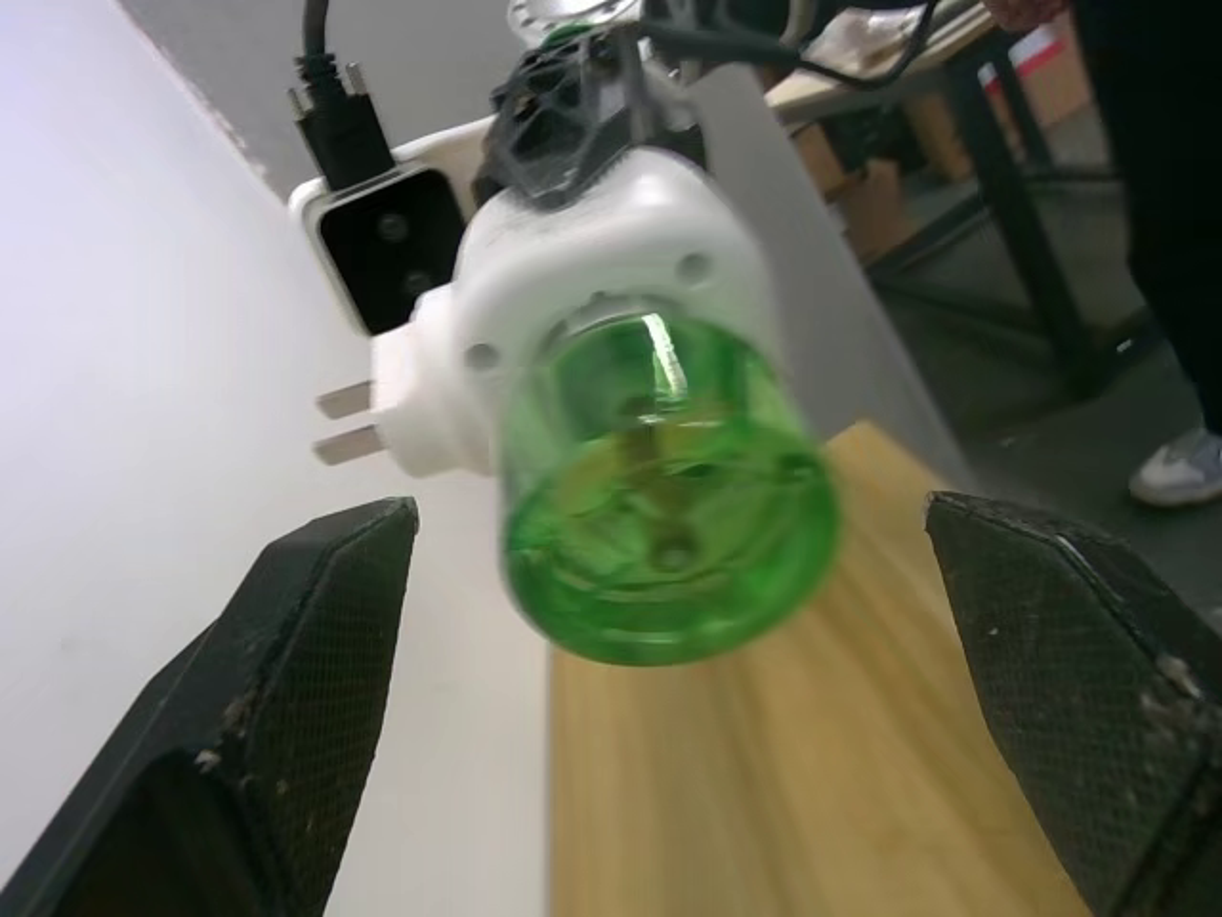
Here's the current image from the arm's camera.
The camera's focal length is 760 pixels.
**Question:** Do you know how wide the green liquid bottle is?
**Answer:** 0.044 m

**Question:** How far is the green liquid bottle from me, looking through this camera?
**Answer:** 0.106 m

